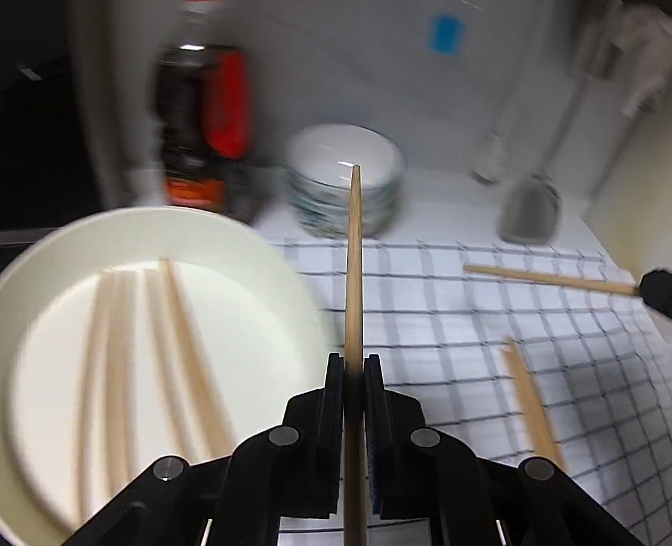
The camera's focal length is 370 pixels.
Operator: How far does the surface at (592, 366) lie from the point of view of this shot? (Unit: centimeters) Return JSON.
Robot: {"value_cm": 33.5}
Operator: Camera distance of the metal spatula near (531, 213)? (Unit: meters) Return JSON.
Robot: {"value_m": 0.411}
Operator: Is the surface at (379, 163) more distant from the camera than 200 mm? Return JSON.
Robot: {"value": true}
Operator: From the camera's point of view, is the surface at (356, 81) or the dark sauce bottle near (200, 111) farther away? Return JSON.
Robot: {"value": "surface at (356, 81)"}
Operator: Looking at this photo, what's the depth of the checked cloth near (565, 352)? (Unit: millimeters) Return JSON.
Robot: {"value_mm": 345}
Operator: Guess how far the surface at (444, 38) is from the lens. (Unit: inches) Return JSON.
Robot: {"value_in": 11.2}
